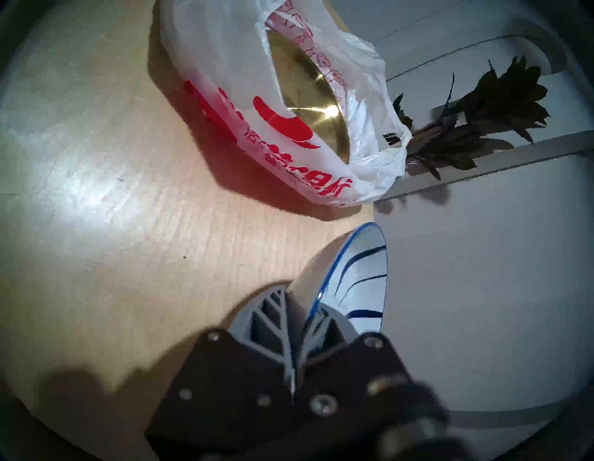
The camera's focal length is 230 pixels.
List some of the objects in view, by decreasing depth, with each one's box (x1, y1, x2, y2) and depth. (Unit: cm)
1. gold metal bowl: [267, 30, 350, 164], 34.3 cm
2. white plastic bag: [161, 0, 411, 206], 14.4 cm

